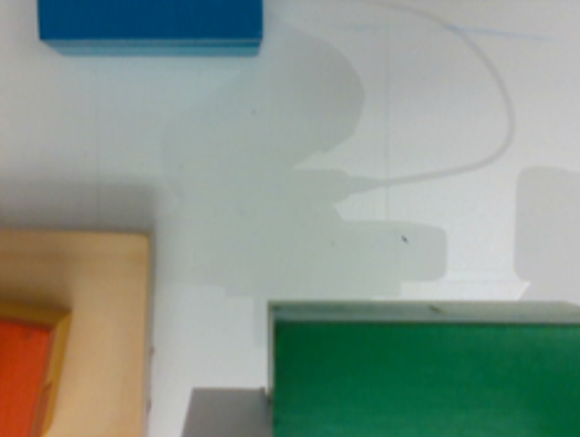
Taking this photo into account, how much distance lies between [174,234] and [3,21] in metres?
0.094

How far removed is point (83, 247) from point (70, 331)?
0.028 metres

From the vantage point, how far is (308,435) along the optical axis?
0.396 ft

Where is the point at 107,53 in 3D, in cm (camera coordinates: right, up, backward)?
(-6.2, 5.6, -25.6)

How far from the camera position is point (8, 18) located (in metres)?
0.259

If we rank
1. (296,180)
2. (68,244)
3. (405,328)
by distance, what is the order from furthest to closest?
(296,180) → (68,244) → (405,328)

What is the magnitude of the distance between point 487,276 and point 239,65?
11.5 cm

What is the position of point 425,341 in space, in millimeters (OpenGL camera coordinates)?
(21, -19, -121)

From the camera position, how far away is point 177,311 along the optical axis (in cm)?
27.0

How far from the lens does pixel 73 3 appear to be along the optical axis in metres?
0.231

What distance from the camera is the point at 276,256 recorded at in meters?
0.270

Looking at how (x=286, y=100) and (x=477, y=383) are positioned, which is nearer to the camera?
(x=477, y=383)

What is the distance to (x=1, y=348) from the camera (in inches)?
8.54

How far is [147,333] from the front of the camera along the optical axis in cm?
25.4

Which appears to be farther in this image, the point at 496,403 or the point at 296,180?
the point at 296,180

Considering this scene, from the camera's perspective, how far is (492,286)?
0.275m

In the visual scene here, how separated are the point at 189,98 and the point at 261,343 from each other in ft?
0.298

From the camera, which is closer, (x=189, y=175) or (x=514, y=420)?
(x=514, y=420)

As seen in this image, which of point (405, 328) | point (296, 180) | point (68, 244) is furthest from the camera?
point (296, 180)

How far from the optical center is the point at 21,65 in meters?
0.261

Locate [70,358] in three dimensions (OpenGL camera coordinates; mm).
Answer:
(-72, -46, -248)

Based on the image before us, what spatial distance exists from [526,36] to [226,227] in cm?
12.4

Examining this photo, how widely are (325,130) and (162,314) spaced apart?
0.286ft
